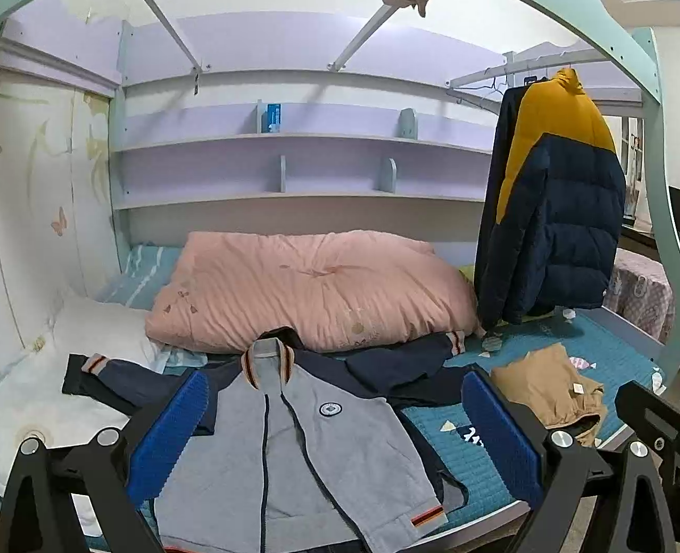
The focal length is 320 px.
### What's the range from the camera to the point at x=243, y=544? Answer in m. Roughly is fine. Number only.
0.34

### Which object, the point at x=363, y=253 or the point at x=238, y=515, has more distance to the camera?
point at x=363, y=253

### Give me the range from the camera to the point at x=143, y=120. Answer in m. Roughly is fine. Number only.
1.06

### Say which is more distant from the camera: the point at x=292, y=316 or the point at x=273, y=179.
point at x=273, y=179

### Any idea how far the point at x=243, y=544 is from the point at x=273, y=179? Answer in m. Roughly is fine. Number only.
1.25

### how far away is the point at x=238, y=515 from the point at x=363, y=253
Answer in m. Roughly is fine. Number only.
0.79

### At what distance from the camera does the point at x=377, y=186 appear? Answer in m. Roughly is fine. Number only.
1.39

